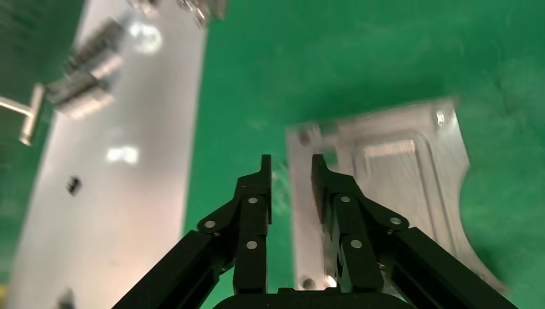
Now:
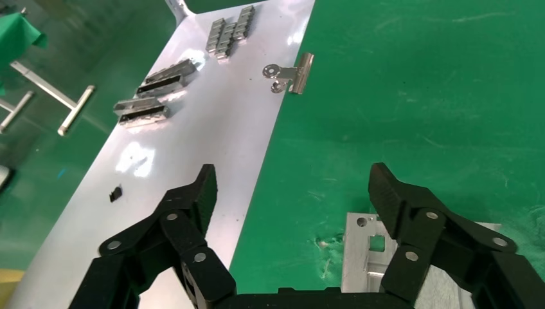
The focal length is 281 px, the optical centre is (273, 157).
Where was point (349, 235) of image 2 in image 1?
[293, 158]
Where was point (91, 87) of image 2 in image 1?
[39, 85]
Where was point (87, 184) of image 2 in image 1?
[43, 184]
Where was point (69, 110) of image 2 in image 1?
[23, 115]
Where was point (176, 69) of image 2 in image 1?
[101, 35]
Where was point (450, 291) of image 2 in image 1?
[413, 185]
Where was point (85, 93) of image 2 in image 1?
[36, 94]
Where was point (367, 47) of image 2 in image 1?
out of view
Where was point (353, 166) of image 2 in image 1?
[293, 80]
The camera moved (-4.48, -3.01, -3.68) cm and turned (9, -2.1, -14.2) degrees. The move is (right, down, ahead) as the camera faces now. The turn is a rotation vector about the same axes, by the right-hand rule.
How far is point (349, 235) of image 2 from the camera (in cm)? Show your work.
Same point in image 1: (293, 158)
Lens distortion: small
With the camera's turn undone = (293, 158) rotated by (-9, 2.1, 14.2) degrees = (297, 208)
Parallax in x = 297 − 349 = -52 px
Pixels from centre = 297 − 273 = 24 px
Depth = (focal length × move right − pixels from centre × move ahead) / parallax = (281 × (-4.48) − 24 × (-3.68)) / (-52) = (-1258.88 − (-88.32)) / (-52) = -1170.56 / (-52) = 22.5 cm
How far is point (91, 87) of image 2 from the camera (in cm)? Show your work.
Same point in image 1: (39, 85)
Lens distortion: small
With the camera's turn undone = (39, 85) rotated by (-9, 2.1, 14.2) degrees = (82, 82)
Parallax in x = 82 − 91 = -9 px, too small to triangulate
Estimated depth ≈ 251.9 cm
